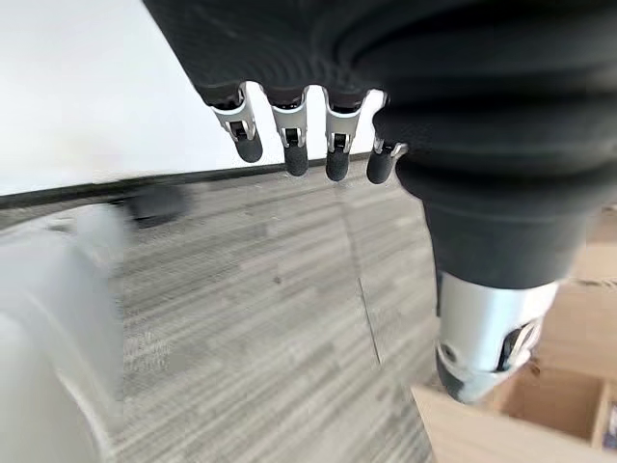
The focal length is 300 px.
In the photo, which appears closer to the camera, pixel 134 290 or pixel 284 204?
pixel 134 290

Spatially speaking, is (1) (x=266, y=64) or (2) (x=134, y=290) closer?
(1) (x=266, y=64)

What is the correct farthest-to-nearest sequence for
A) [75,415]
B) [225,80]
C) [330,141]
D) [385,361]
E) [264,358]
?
[385,361] > [264,358] > [75,415] > [330,141] > [225,80]

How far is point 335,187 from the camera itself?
35.29 inches

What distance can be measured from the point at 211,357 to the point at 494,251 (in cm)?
65.8

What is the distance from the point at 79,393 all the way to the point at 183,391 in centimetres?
39.9

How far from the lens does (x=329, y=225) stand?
871 mm

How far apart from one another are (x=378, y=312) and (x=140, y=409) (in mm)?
701

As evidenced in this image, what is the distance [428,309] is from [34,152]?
4.047 feet

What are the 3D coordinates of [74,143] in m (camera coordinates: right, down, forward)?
(-0.348, -0.153, 0.435)

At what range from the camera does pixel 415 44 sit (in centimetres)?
5.1

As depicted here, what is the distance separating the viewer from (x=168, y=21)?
2.60 inches

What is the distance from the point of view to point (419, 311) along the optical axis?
118.0cm

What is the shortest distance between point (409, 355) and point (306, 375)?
49.8 centimetres

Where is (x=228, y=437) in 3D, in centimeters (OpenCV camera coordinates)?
(-18.3, 39.5, 63.7)

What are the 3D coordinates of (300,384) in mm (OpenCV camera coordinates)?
(-40, 343, 768)

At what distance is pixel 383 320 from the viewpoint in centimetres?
101.6

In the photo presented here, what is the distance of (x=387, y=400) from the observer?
1.002m

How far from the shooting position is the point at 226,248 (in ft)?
2.168

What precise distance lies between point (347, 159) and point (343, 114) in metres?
0.042

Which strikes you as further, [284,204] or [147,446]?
[284,204]

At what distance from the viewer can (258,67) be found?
0.075 meters

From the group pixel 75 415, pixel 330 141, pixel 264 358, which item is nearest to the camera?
pixel 330 141
